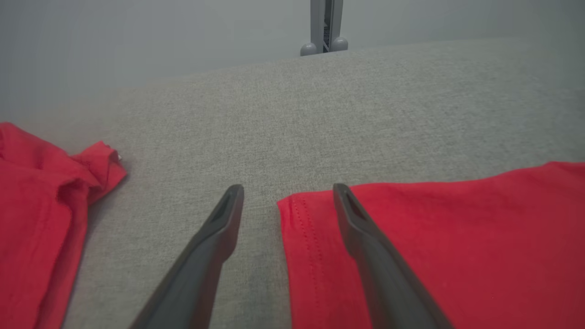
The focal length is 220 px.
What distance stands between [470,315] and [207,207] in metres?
0.149

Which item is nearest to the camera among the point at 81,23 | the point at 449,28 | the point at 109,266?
the point at 109,266

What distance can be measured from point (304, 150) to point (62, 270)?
16.6 cm

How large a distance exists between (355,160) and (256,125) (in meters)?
0.086

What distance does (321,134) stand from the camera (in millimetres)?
179

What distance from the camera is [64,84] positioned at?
551mm

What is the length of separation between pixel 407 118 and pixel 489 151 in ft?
0.194

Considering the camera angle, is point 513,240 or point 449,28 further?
point 449,28

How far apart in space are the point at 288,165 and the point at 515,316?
0.456 ft

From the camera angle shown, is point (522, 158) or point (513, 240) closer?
point (513, 240)

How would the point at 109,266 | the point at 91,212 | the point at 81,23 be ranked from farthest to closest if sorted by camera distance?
the point at 81,23, the point at 91,212, the point at 109,266

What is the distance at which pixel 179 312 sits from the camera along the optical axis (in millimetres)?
52

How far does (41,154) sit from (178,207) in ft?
0.336

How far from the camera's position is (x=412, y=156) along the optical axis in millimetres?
157

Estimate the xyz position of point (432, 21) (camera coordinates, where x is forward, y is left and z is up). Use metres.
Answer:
(0.523, -0.335, 0.325)

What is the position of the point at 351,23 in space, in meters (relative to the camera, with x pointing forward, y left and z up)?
(0.518, -0.140, 0.313)

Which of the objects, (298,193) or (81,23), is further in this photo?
(81,23)

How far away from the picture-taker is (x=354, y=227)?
0.258ft

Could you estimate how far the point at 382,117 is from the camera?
0.184 m

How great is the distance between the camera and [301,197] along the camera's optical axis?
0.137 meters

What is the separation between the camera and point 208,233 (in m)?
0.075

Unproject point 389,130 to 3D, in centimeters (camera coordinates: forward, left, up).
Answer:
(17.4, -7.5, 2.1)

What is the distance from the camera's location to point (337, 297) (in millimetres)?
106
